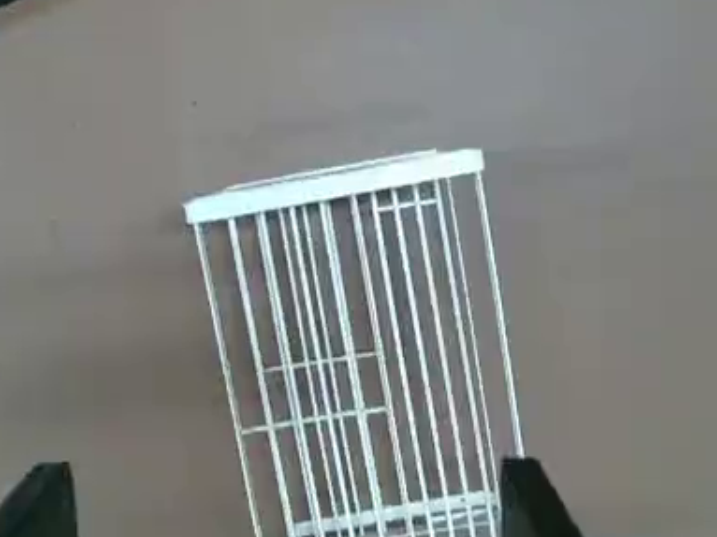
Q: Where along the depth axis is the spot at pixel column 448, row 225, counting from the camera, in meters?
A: approx. 0.605 m
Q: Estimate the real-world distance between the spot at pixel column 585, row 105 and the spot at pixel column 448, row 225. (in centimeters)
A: approx. 14.9 cm
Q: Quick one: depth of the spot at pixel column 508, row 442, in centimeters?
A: approx. 63.9 cm
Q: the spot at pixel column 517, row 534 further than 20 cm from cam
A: no
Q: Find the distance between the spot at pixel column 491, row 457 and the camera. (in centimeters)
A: approx. 64.0 cm
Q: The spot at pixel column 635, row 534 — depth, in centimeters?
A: approx. 65.6 cm
